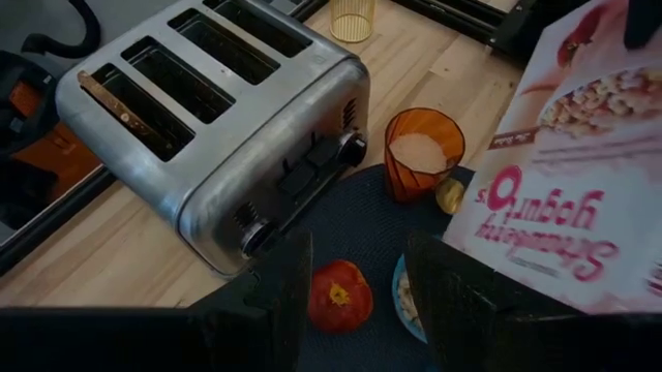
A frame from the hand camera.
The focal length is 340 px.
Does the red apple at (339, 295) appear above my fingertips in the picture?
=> No.
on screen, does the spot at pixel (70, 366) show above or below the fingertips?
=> The spot at pixel (70, 366) appears below the fingertips in the 2D image.
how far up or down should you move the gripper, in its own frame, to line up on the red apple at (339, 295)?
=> You'd move 6 inches down.
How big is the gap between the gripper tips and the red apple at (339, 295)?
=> The red apple at (339, 295) is 10 inches away.
